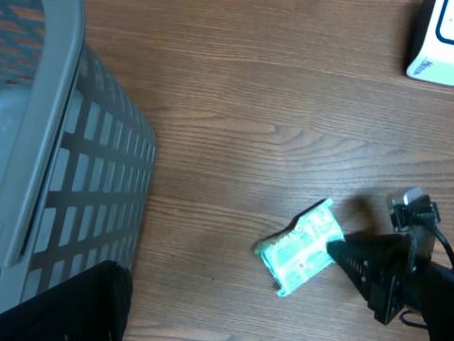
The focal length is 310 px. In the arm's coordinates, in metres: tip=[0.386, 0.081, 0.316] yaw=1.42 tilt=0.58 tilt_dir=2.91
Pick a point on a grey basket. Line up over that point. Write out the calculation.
Grey basket: pixel (26, 122)
Going straight down, the gripper lands at: (260, 224)
Offset right in the image ≈ -0.108 m
Offset up in the image ≈ 0.059 m
Image right, in the arm's axes = (cos(yaw), sin(yaw)) = (cos(1.42), sin(1.42)) = (0.150, 0.989)
Image up, in the arm's axes = (-sin(yaw), cos(yaw)) = (-0.989, 0.150)
Move = offset right × image right + offset up × image up = -0.108 × (0.150, 0.989) + 0.059 × (-0.989, 0.150) = (-0.075, -0.098) m
Goal = tip + move = (0.386, 0.081) + (-0.075, -0.098) = (0.311, -0.017) m
Length of the move = √((-0.075)² + (-0.098)²) = 0.123 m
Already lined up (within 0.02 m)? 0.123 ≥ 0.02, so no
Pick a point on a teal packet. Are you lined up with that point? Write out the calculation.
Teal packet: pixel (293, 254)
Going straight down, the gripper lands at: (260, 224)
Offset right in the image ≈ 0.041 m
Offset up in the image ≈ -0.034 m
Image right, in the arm's axes = (cos(yaw), sin(yaw)) = (cos(1.42), sin(1.42)) = (0.150, 0.989)
Image up, in the arm's axes = (-sin(yaw), cos(yaw)) = (-0.989, 0.150)
Move = offset right × image right + offset up × image up = 0.041 × (0.150, 0.989) + (-0.034) × (-0.989, 0.150) = (0.040, 0.035) m
Goal = tip + move = (0.386, 0.081) + (0.040, 0.035) = (0.426, 0.116) m
Length of the move = √(0.040² + 0.035²) = 0.053 m
Lined up (within 0.02 m)? 0.053 ≥ 0.02, so no
